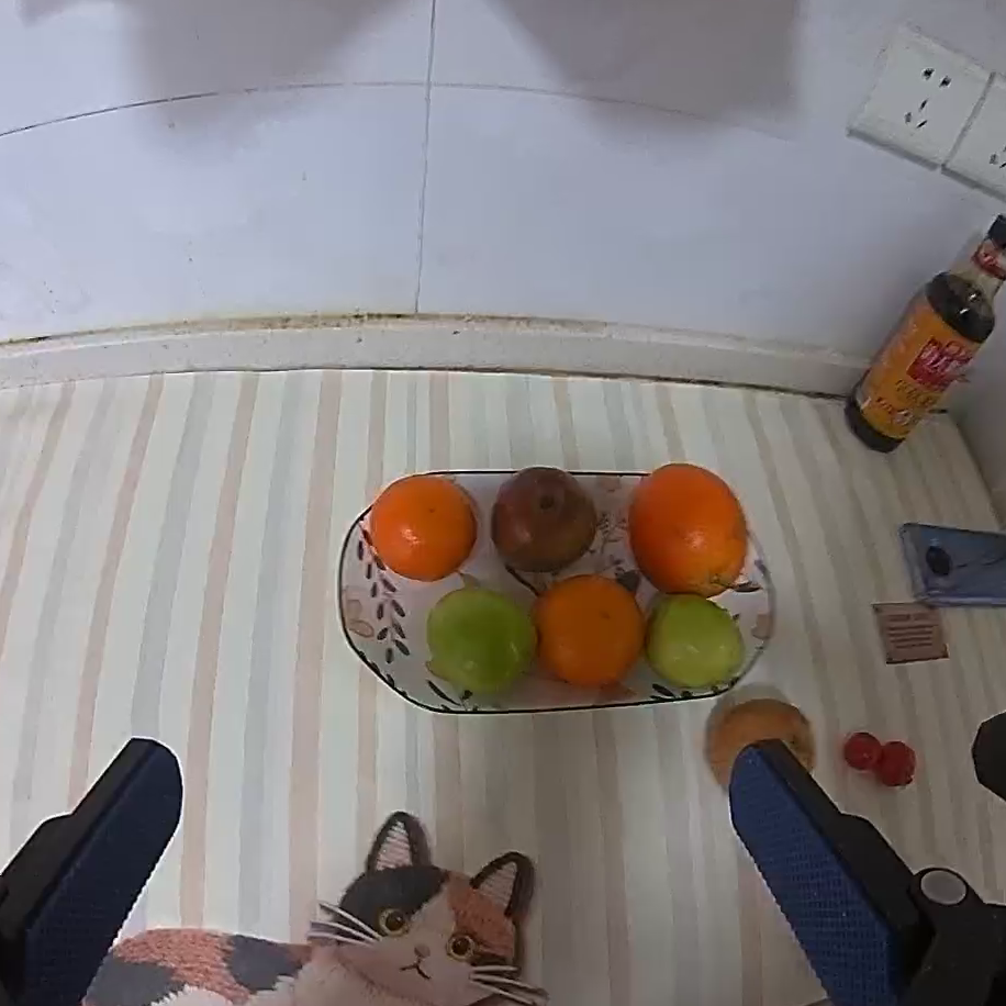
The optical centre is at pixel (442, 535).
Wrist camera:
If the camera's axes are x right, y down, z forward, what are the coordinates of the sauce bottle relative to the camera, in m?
0.374, -0.171, 0.382
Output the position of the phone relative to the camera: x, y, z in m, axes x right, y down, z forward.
0.429, 0.016, 0.456
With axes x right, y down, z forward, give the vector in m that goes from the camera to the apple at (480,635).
0.015, 0.047, 0.353
